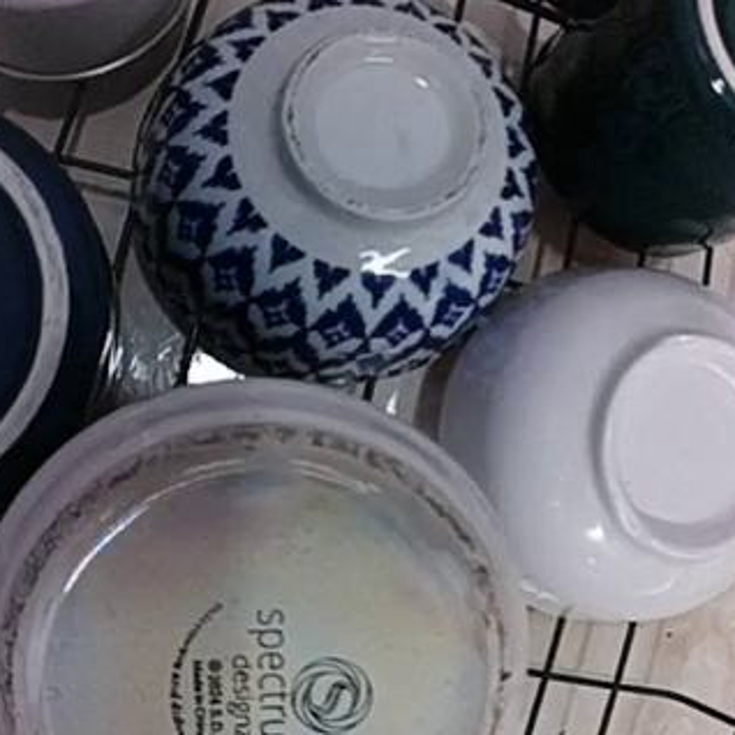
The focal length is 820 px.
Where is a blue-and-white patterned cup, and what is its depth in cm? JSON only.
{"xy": [338, 160], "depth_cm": 17.5}
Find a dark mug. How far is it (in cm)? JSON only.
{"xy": [717, 86], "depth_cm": 16.4}
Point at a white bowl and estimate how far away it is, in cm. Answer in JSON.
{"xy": [615, 410], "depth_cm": 19.3}
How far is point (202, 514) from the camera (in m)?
0.109
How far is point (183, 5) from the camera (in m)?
0.213
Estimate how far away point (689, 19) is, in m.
0.162
